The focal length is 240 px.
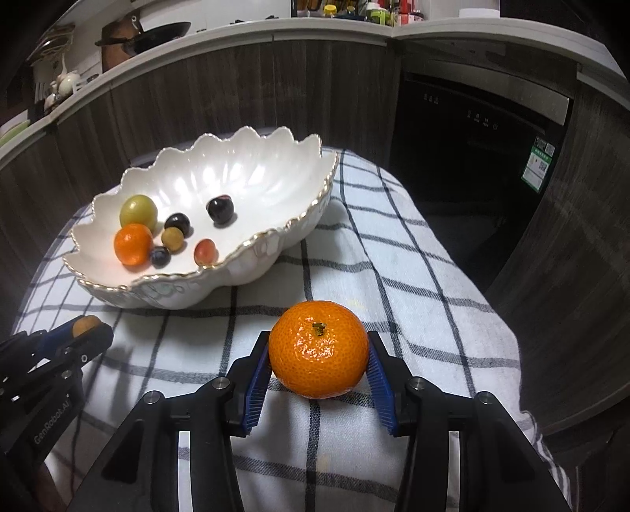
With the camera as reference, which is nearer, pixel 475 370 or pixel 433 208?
pixel 475 370

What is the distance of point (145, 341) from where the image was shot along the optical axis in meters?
0.149

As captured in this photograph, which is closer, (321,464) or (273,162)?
(321,464)

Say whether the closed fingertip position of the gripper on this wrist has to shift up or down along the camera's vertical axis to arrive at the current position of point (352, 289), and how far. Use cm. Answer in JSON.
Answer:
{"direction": "up", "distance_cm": 2.4}

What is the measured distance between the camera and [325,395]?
92 millimetres

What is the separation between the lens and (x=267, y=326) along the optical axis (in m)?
0.162

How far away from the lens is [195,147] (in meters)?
0.278

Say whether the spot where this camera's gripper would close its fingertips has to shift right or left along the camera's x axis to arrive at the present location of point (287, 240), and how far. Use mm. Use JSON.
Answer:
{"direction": "left", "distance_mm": 21}

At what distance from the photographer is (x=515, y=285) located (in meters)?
0.327

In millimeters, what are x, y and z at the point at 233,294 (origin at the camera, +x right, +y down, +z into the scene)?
(-67, 17, 182)

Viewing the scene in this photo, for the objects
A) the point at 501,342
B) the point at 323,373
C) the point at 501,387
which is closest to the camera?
the point at 323,373

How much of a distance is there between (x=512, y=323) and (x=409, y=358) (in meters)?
0.368

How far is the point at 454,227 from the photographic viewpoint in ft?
1.692

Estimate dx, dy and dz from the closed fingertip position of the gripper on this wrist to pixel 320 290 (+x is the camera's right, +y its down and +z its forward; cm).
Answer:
(0.0, -2.3, 5.1)

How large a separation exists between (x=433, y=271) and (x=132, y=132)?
38.59 inches

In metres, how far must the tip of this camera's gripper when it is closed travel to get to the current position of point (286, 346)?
0.038

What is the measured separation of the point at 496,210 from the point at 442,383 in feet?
1.308

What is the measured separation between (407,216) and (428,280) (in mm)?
91

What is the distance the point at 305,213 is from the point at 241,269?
52mm

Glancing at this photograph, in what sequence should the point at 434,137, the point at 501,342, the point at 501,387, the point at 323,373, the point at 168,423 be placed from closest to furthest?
the point at 168,423 → the point at 323,373 → the point at 501,387 → the point at 501,342 → the point at 434,137

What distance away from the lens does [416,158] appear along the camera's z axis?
0.623m

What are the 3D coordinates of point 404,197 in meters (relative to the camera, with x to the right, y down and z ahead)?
(0.111, -0.097, 0.287)

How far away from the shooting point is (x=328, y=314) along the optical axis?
0.327ft

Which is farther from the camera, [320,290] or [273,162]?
[273,162]

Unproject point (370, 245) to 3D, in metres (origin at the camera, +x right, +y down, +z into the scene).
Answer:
(0.046, -0.024, 0.210)

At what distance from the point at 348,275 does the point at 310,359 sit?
0.108 metres

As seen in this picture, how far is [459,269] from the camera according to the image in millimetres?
193
